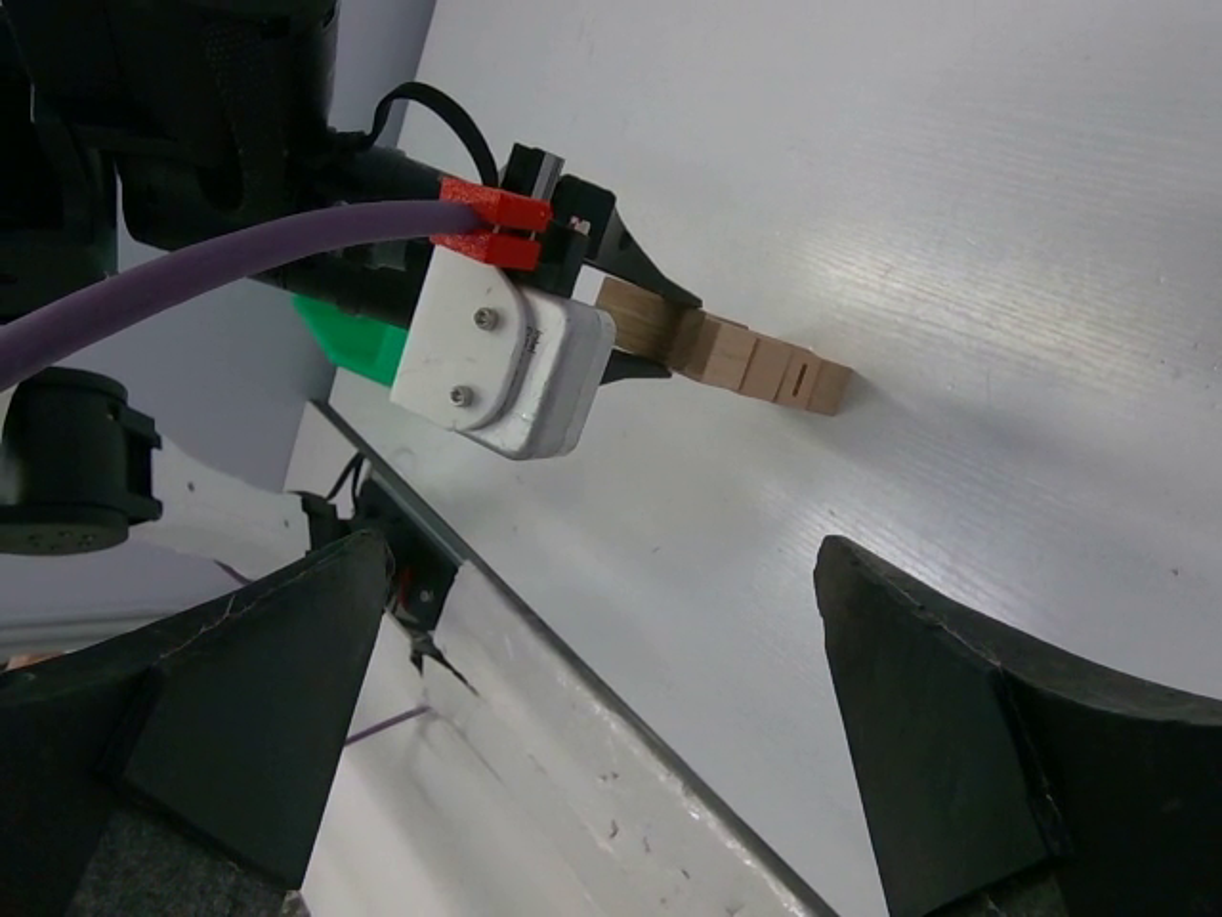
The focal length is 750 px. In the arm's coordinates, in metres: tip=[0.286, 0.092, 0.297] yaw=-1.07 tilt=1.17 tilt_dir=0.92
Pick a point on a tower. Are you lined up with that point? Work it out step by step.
Tower: at (755, 360)
Going straight down, the gripper lands at: (1047, 547)
Offset right in the image ≈ -0.099 m
Offset up in the image ≈ 0.090 m
Image right, in the arm's axes = (cos(yaw), sin(yaw)) = (cos(-1.07), sin(-1.07)) = (0.480, -0.877)
Image up, in the arm's axes = (-sin(yaw), cos(yaw)) = (0.877, 0.480)
Move = offset right × image right + offset up × image up = -0.099 × (0.480, -0.877) + 0.090 × (0.877, 0.480) = (0.031, 0.130) m
Goal = tip + move = (0.286, 0.092) + (0.031, 0.130) = (0.317, 0.222) m
Distance to move = √(0.031² + 0.130²) = 0.134 m
Lined up (within 0.02 m)? 0.134 ≥ 0.02, so no
